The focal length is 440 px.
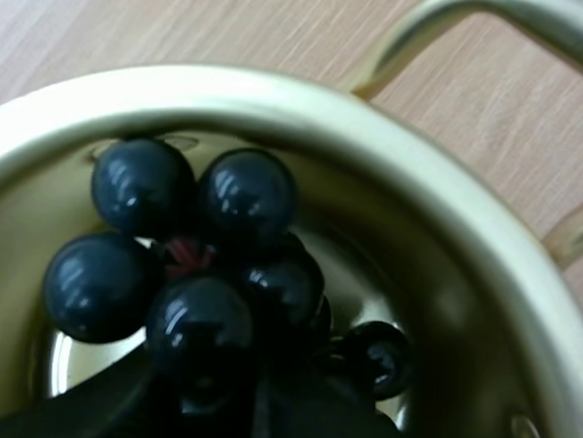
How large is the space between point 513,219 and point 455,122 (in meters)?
0.084

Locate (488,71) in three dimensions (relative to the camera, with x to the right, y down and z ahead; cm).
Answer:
(6.8, -5.1, 15.3)

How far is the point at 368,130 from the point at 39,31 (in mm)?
141

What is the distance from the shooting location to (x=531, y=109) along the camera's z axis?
0.153 m

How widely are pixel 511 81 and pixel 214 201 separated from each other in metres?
0.123

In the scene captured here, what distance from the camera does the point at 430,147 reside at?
78 mm

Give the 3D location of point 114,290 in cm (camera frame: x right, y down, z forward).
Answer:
(-3.2, 1.3, 7.9)

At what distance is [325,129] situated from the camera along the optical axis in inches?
3.10

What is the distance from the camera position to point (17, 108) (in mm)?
81

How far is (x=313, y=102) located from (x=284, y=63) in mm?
83

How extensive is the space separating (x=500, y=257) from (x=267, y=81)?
52 mm

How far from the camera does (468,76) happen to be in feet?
0.501

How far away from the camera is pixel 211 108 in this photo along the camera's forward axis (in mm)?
82

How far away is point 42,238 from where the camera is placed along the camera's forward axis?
11.3cm

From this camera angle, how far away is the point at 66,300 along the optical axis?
7.8 centimetres

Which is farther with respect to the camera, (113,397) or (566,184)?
(566,184)

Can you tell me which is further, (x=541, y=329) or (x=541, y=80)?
(x=541, y=80)

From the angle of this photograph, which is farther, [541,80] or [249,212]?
[541,80]

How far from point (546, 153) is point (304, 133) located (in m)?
0.111

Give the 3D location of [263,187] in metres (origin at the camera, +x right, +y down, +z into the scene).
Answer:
(-0.005, -0.006, 0.081)

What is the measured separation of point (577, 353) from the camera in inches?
2.99
